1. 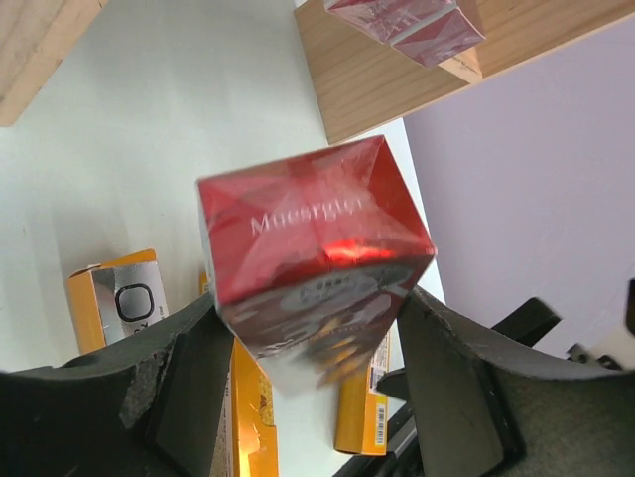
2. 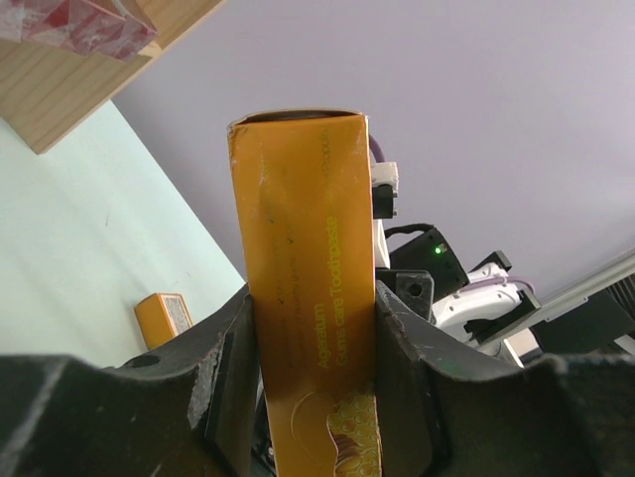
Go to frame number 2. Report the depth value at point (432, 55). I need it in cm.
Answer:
From the look of it, point (432, 55) is 77.9 cm from the camera.
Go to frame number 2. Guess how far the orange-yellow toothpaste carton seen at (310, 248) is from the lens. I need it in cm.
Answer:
The orange-yellow toothpaste carton seen at (310, 248) has a depth from the camera of 11.0 cm.
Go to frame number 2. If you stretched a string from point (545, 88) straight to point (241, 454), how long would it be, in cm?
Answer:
From point (545, 88) to point (241, 454) it is 90.9 cm.
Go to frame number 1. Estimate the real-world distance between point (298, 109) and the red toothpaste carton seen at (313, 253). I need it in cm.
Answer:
The distance separating point (298, 109) and the red toothpaste carton seen at (313, 253) is roughly 45.5 cm.
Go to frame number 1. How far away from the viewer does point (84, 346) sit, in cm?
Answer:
In camera coordinates, point (84, 346) has a depth of 25.5 cm.
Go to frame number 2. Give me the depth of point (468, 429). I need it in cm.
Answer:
Looking through the camera, point (468, 429) is about 5.3 cm away.
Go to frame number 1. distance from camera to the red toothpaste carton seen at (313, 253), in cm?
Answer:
In camera coordinates, the red toothpaste carton seen at (313, 253) has a depth of 9.3 cm.
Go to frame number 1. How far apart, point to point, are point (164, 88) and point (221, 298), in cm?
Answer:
In the real scene, point (164, 88) and point (221, 298) are separated by 32.9 cm, point to point.
